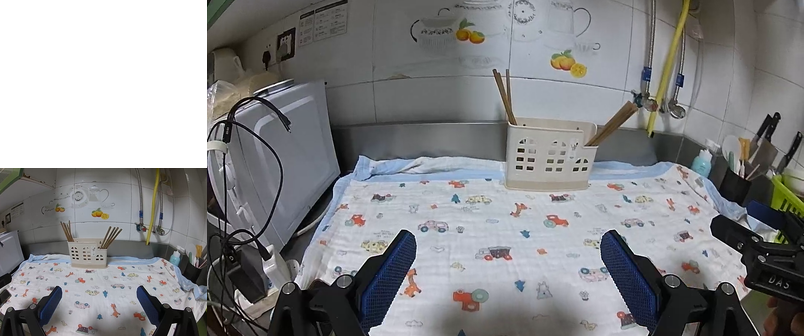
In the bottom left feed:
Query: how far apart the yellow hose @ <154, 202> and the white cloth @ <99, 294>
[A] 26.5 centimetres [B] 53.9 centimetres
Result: B
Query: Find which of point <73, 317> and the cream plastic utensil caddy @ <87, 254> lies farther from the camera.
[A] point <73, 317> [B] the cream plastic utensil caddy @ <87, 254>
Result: B
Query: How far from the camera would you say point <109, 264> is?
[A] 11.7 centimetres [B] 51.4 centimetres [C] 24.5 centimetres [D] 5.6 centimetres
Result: B
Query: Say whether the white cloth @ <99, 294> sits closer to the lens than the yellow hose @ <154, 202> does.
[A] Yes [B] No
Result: A
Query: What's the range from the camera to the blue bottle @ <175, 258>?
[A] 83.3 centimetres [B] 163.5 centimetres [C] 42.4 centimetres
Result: C
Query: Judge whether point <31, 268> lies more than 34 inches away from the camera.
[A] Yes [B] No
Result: B
